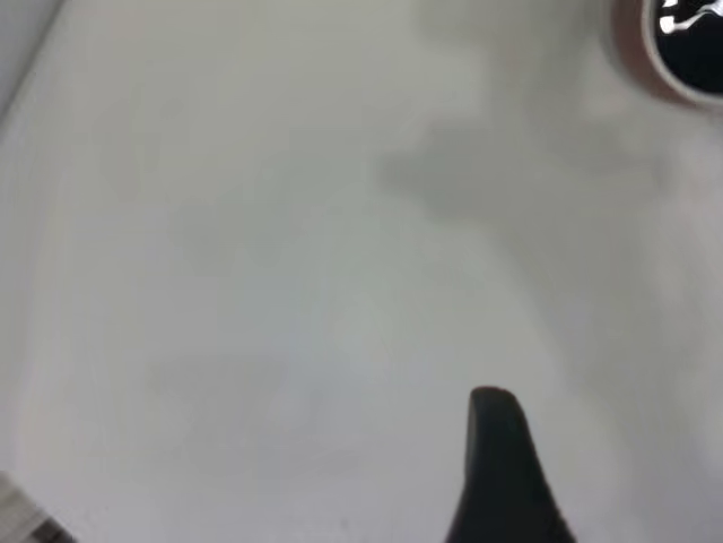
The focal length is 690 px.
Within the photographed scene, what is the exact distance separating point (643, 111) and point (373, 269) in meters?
0.193

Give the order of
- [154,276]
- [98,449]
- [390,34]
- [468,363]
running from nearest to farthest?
1. [390,34]
2. [468,363]
3. [154,276]
4. [98,449]

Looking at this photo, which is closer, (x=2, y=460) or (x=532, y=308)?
(x=532, y=308)

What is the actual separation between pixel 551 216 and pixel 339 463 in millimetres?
247

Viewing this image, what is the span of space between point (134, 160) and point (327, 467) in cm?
26.9

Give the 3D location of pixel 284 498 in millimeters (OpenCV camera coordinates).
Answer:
(-68, 175, 555)

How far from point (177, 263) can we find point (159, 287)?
0.088 feet

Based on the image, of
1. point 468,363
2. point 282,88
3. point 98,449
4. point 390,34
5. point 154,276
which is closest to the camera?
point 390,34

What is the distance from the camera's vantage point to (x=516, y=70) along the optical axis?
1.345 feet

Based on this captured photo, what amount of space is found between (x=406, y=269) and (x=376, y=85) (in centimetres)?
12.2

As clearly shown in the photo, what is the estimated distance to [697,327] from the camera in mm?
434

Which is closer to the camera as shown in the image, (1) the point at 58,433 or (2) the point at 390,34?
(2) the point at 390,34

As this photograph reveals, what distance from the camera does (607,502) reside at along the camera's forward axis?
0.487 metres

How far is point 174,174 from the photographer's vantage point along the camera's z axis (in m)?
0.488

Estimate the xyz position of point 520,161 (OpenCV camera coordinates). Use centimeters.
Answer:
(9.3, -7.3, 42.7)

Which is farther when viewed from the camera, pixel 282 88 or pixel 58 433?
pixel 58 433

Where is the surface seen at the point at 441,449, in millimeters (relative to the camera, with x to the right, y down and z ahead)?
(53, 124, 506)

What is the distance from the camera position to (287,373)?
0.518m

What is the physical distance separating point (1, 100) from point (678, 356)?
1.616ft

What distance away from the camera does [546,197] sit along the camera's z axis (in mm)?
430

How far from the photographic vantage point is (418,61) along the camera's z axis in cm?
42.2

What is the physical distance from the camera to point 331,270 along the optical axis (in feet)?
1.583

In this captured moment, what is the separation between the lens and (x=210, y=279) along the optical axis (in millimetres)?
509
